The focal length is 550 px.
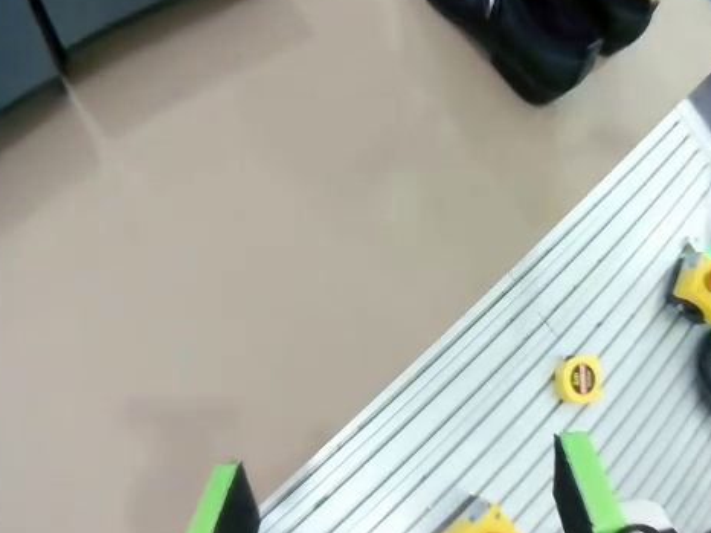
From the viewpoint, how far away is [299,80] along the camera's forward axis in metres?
0.487

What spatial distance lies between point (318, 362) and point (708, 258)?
593mm

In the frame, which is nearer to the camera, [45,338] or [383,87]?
[45,338]

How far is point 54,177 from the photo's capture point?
0.411m

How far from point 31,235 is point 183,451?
0.691 ft

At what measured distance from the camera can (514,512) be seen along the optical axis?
0.593m

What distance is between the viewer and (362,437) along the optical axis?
22.50 inches

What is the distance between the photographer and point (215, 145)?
0.453 metres

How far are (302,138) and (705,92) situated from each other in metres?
2.293

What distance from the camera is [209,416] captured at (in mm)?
404

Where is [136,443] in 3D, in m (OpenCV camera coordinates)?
(-0.168, 0.131, 0.385)

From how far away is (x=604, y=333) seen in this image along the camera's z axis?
67.8 centimetres

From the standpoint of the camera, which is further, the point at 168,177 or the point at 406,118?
the point at 406,118

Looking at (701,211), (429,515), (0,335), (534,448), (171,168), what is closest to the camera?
(0,335)

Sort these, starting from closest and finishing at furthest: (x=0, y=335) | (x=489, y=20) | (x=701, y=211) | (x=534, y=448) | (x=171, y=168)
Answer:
1. (x=0, y=335)
2. (x=171, y=168)
3. (x=489, y=20)
4. (x=534, y=448)
5. (x=701, y=211)

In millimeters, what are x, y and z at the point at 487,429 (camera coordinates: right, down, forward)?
(151, 187, 608)

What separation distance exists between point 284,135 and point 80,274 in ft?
0.677

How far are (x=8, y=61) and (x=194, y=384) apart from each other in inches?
11.55

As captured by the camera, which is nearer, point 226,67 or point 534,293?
point 226,67

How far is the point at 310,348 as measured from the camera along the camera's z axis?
437 mm

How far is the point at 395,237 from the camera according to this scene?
478 mm

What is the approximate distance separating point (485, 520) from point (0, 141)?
0.592 metres

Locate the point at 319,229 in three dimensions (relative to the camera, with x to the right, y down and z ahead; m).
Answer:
(-0.030, -0.031, 0.461)
